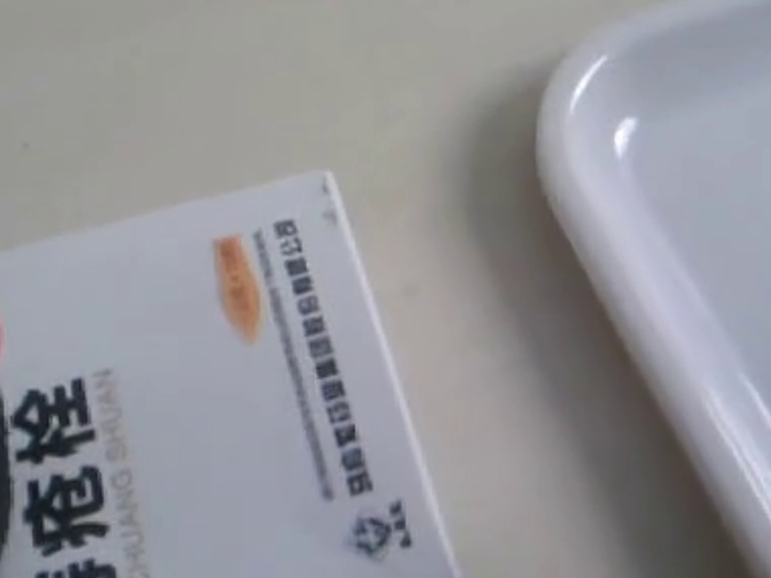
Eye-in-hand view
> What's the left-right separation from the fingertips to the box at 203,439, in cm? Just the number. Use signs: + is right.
-2.5
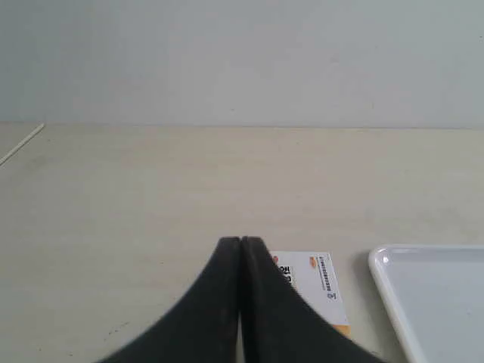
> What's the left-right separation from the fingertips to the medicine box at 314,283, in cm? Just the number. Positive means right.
7.0
